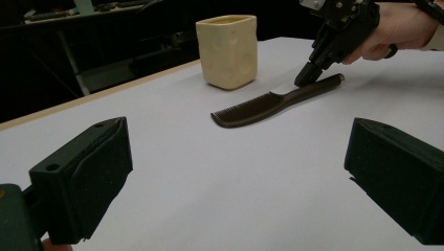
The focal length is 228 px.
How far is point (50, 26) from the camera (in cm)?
88.4
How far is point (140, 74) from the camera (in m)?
1.234
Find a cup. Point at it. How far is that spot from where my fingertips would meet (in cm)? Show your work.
Where the fingertips would meet: pixel (241, 129), depth ≈ 11.2 cm
Cup: pixel (227, 49), depth ≈ 35.8 cm
Forward = object depth - fingertip depth = 35.8 - 11.2 = 24.6 cm
Right of the fingertips ≈ -0.1 cm
Down from the fingertips ≈ -12.2 cm
Distance = √(forward² + right² + down²) = √(24.6² + (-0.1)² + (-12.2)²) = 27.5 cm
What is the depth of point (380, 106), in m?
0.315
